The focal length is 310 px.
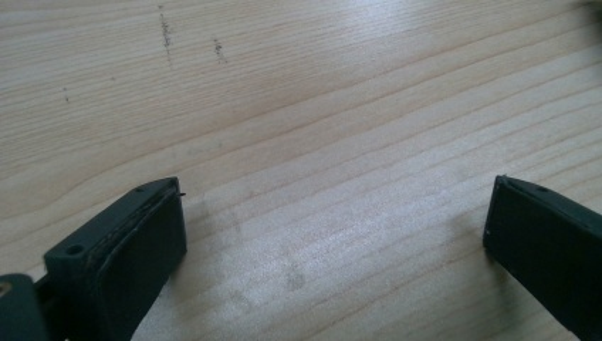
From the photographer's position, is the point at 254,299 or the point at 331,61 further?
the point at 331,61

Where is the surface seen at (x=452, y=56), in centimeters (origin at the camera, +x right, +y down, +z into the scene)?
(6.4, -4.8, 12.9)

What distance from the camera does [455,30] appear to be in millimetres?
135

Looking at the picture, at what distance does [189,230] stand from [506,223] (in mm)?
90

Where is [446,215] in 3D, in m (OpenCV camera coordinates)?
(0.047, 0.015, 0.098)

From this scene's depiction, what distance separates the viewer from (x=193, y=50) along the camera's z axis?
0.13m

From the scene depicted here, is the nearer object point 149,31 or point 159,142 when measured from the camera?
point 159,142

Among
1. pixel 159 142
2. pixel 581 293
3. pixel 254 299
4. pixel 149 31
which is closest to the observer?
pixel 581 293

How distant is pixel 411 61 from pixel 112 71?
0.12m

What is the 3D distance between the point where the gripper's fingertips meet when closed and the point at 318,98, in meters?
0.04

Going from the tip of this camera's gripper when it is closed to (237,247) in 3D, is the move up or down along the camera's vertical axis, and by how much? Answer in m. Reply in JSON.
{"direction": "down", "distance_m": 0.017}

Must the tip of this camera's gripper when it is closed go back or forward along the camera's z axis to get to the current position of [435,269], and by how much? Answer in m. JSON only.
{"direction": "back", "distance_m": 0.021}

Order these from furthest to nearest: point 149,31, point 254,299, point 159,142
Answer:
point 149,31 > point 159,142 > point 254,299

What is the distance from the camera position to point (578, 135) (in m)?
0.11

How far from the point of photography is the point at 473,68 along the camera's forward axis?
0.411 feet

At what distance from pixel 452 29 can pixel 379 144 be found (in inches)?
2.79

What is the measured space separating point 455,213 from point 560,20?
0.11 m

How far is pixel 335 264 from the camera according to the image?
0.09 meters

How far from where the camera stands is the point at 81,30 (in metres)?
0.14

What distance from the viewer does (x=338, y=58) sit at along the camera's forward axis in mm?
129

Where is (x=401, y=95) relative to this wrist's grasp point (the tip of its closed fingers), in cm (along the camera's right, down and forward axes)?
(2.9, -3.6, 0.7)

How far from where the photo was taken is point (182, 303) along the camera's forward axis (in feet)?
0.29

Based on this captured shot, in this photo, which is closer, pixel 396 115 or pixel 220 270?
pixel 220 270

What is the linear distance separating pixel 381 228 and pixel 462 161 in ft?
0.13

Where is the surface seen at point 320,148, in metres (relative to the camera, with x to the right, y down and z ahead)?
(0.007, -0.008, 0.110)

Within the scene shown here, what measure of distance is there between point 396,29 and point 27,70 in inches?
6.25

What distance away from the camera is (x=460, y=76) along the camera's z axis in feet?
0.41
